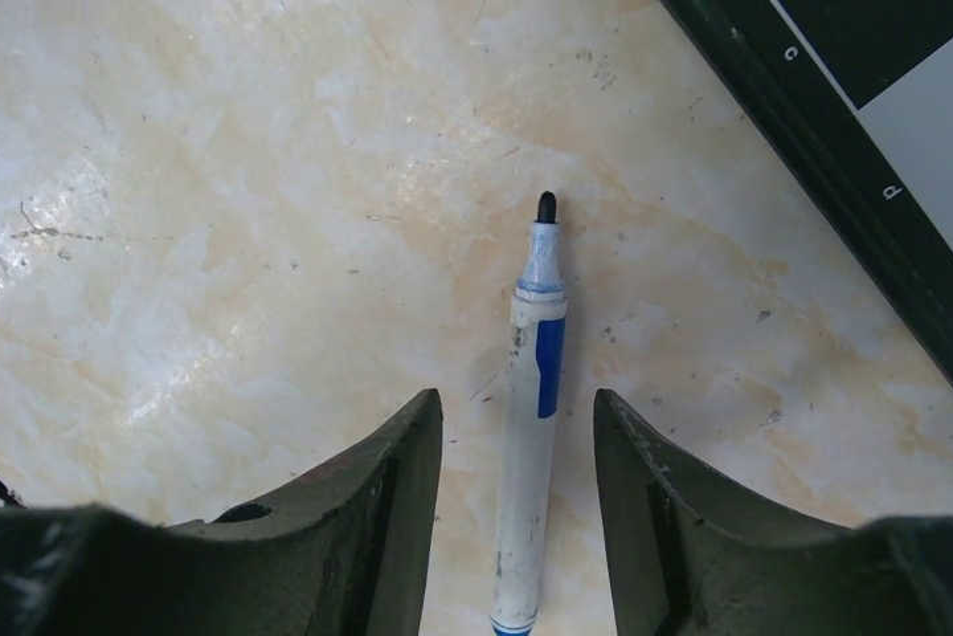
(1) What's the distance from my viewpoint to the blue-capped white marker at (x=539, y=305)?
a: 67.4 cm
b: 6.8 cm
c: 31.3 cm
d: 14.6 cm
Solution: d: 14.6 cm
(2) Sideways adjustment for the blue-capped white marker (cm)?
Solution: 0.5 cm to the right.
